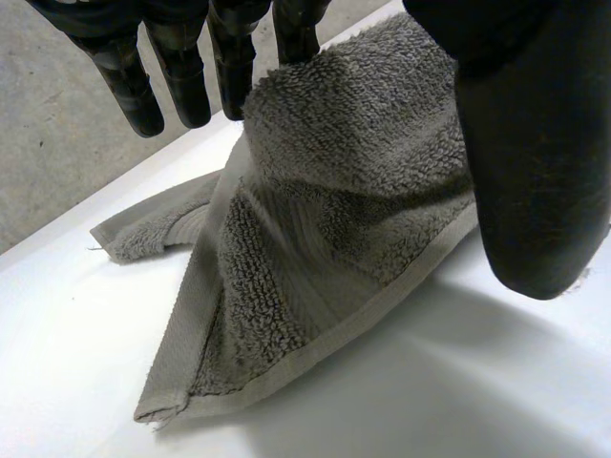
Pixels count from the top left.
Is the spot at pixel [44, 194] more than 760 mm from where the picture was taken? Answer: No
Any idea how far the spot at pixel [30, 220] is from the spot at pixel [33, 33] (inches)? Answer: 10.5 in
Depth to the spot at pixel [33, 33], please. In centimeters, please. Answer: 51.8 cm
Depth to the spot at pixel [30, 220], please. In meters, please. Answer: 0.569 m
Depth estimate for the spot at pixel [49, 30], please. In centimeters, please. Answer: 52.6 cm
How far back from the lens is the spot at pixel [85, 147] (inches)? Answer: 23.0 in
